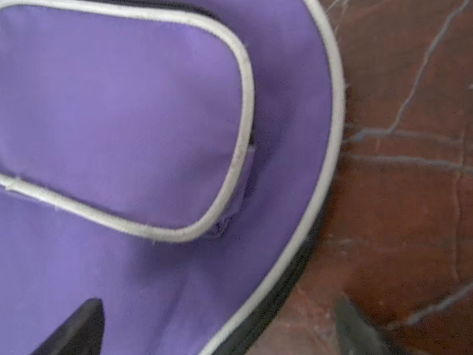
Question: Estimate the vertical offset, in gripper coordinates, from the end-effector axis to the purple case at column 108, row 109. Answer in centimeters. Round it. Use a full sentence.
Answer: In the end effector's frame, the vertical correction needed to align with the purple case at column 108, row 109 is 5cm up.

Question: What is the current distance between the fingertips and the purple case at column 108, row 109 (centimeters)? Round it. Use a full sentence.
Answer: The distance separating the purple case from the fingertips is 8cm.

